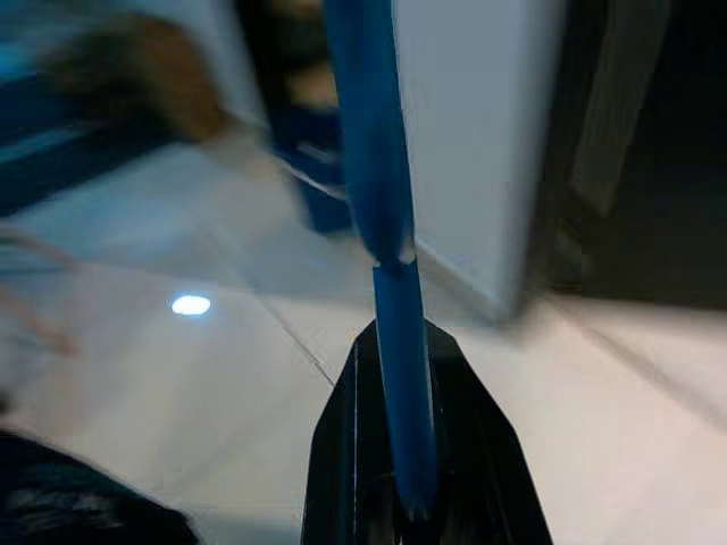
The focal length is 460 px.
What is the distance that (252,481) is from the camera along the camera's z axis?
828 mm

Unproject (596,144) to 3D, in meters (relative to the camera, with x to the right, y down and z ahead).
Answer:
(0.384, -0.204, 0.759)

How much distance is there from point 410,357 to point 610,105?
79.2cm

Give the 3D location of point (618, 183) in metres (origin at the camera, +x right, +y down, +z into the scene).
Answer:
(0.433, -0.145, 0.784)

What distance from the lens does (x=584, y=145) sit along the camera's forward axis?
762mm

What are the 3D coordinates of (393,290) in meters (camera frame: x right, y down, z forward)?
(0.004, 0.003, 0.063)

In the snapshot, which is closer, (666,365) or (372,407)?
(372,407)

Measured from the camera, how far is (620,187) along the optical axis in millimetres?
787

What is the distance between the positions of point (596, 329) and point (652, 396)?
0.154 m

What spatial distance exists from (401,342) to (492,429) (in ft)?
0.075

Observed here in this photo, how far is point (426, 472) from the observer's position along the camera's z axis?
67 mm

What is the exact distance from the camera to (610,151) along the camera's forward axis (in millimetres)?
759

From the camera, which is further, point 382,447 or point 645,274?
point 645,274

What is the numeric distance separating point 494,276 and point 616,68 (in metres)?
0.394

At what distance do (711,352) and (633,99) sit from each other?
1.646 ft

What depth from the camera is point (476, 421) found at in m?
0.073

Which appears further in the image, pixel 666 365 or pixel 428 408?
pixel 666 365

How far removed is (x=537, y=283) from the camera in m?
0.904

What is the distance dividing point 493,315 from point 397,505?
922mm

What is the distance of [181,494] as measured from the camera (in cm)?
83.4

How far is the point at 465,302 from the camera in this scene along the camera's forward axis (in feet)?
3.330
